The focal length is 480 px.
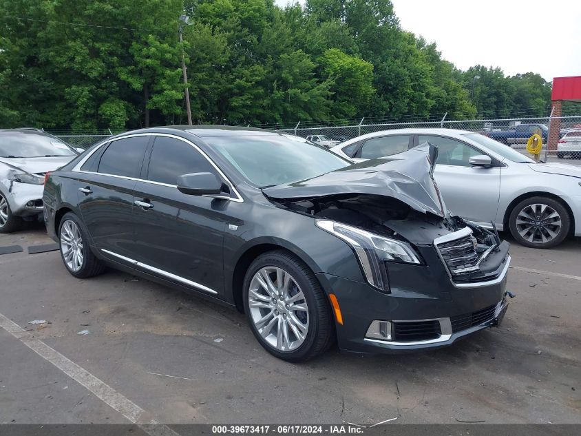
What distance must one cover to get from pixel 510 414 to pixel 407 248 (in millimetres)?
1062

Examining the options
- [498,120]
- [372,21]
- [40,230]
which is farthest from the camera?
[372,21]

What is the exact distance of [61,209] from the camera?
5.16 metres

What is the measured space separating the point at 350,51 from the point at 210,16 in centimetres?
1985

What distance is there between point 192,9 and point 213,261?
143ft

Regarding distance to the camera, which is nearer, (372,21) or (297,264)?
(297,264)

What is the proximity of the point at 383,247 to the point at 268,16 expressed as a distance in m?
43.9

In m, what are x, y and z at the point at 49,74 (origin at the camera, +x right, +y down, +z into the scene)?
(-15.38, -9.17, 30.37)

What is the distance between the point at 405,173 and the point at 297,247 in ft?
3.24

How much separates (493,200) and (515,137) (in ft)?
32.3

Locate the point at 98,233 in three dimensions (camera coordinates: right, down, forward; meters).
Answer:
(-1.88, 0.15, 4.65)

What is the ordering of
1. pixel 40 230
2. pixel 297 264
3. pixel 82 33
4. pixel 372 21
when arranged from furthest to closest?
pixel 372 21 → pixel 82 33 → pixel 40 230 → pixel 297 264

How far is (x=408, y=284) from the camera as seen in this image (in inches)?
111

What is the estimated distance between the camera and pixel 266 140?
14.4ft

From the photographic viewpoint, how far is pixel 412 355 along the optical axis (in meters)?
3.30

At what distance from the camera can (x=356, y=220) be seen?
3097mm

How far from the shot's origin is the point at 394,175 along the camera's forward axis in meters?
3.27

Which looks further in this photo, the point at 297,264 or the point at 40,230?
the point at 40,230

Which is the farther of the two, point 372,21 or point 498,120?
point 372,21

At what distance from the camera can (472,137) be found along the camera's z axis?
22.3ft

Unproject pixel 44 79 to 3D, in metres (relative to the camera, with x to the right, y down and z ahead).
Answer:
(-15.47, -8.70, 29.95)

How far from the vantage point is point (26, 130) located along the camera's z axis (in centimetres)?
902

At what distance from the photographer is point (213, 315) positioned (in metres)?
4.09
